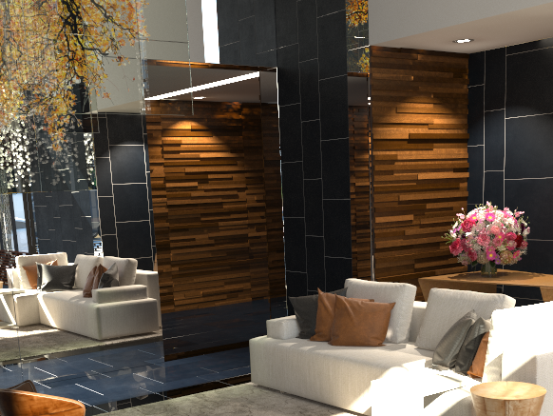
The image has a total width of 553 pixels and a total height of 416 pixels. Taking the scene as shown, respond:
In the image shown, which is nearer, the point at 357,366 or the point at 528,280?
the point at 357,366

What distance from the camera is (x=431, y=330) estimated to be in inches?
227

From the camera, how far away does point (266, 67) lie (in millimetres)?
8688

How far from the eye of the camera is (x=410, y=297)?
20.2ft

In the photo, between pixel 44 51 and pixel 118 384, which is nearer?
pixel 44 51

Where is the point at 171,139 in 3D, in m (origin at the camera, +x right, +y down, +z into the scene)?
(-1.40, -0.88, 11.33)

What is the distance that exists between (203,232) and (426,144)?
441cm

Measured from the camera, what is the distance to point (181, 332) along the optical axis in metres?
9.56

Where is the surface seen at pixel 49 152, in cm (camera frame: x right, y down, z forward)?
(-169, -39, 632)

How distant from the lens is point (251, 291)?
12.1 m

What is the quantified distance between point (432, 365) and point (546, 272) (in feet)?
9.62

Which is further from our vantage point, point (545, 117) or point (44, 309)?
point (545, 117)

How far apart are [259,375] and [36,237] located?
2304 millimetres

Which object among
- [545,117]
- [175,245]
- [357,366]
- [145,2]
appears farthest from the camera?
[175,245]

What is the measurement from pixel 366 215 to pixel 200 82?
2.93 meters

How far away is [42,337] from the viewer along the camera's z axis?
717cm

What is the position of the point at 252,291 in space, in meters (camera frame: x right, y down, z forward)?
(-0.36, 1.23, 12.08)

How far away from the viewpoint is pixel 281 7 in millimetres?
8631

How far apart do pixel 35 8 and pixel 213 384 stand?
3171 mm

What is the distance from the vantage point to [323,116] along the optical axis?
322 inches

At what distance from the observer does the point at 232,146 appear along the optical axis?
11908 mm

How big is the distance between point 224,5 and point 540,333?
4.90m

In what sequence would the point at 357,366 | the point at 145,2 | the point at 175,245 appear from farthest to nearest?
the point at 175,245 → the point at 145,2 → the point at 357,366
